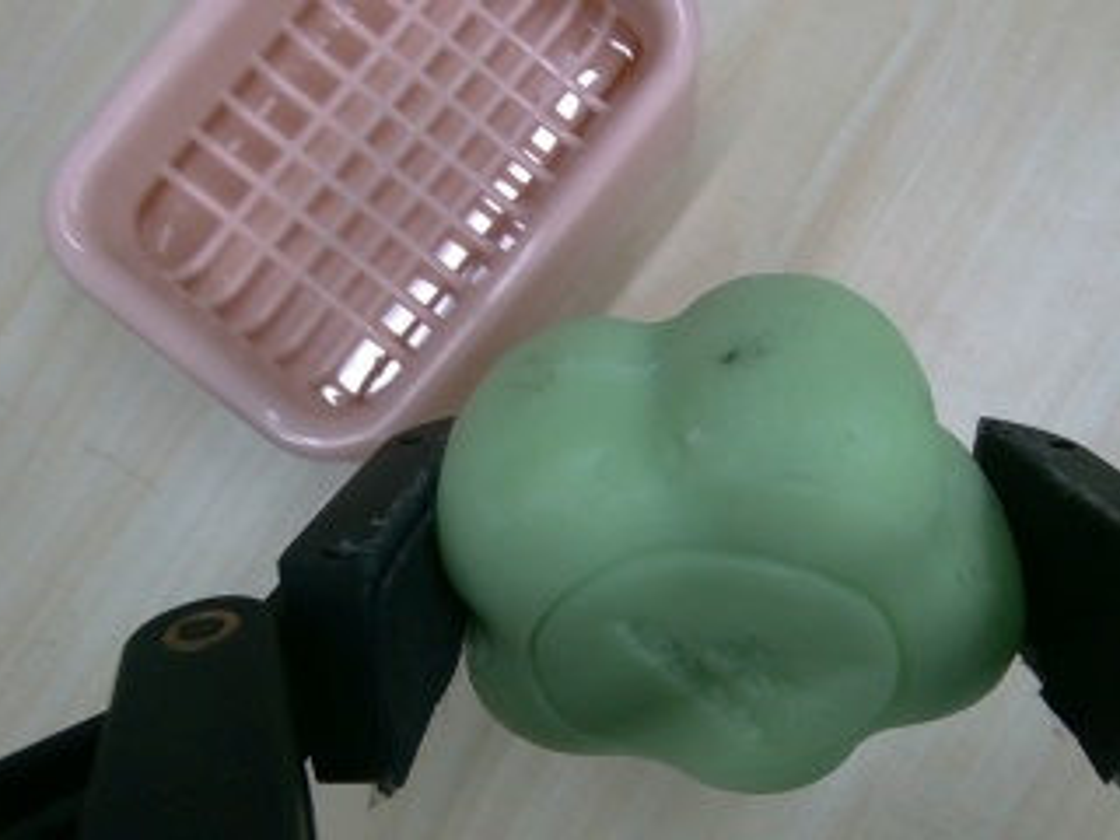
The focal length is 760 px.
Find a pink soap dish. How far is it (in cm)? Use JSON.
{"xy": [351, 194], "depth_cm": 16.5}
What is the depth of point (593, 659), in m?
0.074
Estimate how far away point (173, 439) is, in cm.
17.4
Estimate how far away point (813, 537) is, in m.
0.065
